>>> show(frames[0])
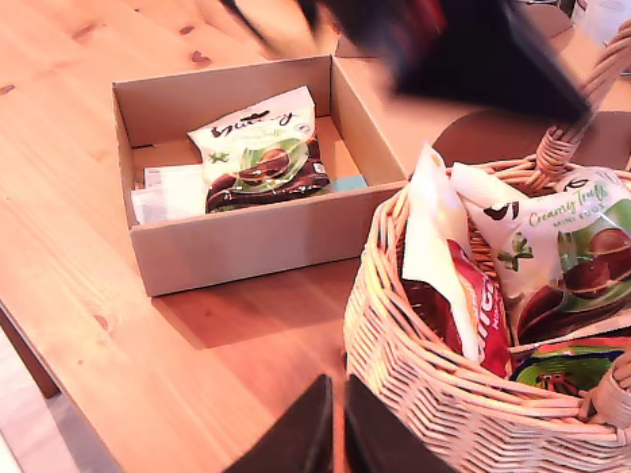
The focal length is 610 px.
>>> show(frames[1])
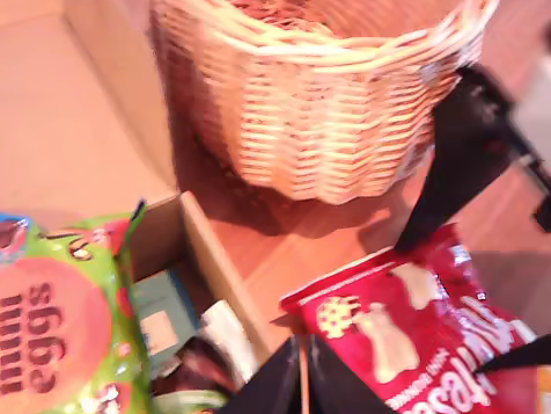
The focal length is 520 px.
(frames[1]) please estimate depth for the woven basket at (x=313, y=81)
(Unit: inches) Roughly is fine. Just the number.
10
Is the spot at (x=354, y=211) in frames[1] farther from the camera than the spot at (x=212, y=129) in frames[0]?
No.
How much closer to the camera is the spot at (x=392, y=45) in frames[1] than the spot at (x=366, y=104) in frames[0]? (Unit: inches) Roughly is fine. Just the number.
11
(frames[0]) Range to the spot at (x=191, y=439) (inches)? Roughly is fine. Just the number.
14
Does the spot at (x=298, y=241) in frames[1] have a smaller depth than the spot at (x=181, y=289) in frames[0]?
Yes.
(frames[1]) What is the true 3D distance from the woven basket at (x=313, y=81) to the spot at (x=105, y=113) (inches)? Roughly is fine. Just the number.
5
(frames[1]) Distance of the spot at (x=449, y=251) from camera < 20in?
Yes.
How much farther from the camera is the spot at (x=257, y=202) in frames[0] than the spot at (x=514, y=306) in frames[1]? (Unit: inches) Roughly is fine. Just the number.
7
